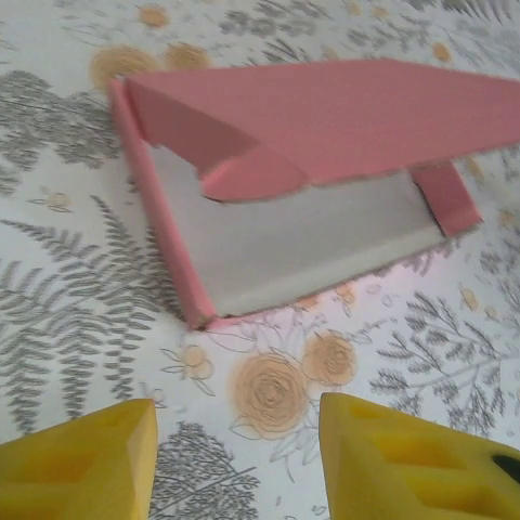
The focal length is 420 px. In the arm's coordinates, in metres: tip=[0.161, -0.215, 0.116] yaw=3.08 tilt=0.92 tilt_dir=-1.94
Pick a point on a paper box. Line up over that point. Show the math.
Paper box: pixel (290, 179)
Where the gripper would land: (147, 429)
Error right in the image ~ 0.010 m
Error up in the image ~ 0.054 m
Image right, in the arm's axes = (cos(yaw), sin(yaw)) = (cos(3.08), sin(3.08)) = (-0.998, 0.062)
Image up, in the arm's axes = (-sin(yaw), cos(yaw)) = (-0.062, -0.998)
Move = error right * image right + error up * image up = 0.010 * (-0.998, 0.062) + 0.054 * (-0.062, -0.998) = (-0.013, -0.053) m
Target = tip + move = (0.161, -0.215) + (-0.013, -0.053) = (0.148, -0.268) m
Length of the move = sqrt((-0.013)**2 + (-0.053)**2) = 0.055 m
Lined up before moving (within 0.02 m)? 0.055 >= 0.02, so no
